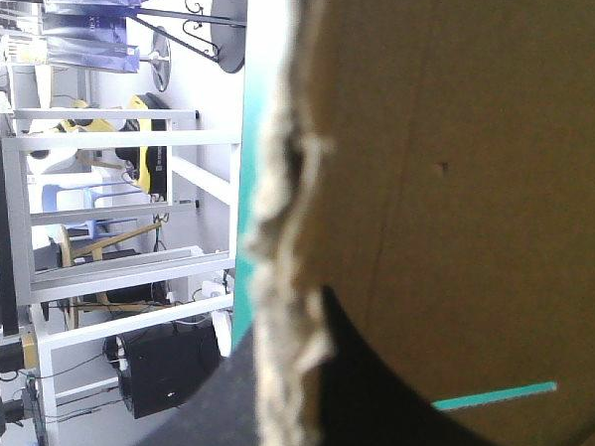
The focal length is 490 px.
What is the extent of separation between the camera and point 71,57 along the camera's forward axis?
76.34 inches

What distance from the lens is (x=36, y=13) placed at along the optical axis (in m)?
1.96

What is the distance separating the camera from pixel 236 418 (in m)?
0.07

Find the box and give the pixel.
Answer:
[458,178]

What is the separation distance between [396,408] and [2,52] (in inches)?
103.94

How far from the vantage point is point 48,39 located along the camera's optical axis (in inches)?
74.97

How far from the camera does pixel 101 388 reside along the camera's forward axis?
2.59 meters

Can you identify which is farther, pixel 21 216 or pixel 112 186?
pixel 112 186

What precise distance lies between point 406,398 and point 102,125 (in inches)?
121.37

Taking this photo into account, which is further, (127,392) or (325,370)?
(127,392)

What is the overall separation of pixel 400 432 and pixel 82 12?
2222 millimetres

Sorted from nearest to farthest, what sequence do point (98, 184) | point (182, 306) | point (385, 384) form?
1. point (385, 384)
2. point (182, 306)
3. point (98, 184)

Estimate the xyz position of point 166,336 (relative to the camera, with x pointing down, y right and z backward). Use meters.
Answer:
(0.517, -0.600, -2.292)

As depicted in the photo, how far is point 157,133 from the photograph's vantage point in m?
1.88

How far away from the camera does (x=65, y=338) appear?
2047mm

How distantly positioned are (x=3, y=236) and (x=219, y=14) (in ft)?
4.58

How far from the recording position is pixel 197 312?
218.5 cm

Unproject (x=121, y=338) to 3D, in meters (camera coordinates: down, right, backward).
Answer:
(0.516, -0.790, -2.257)
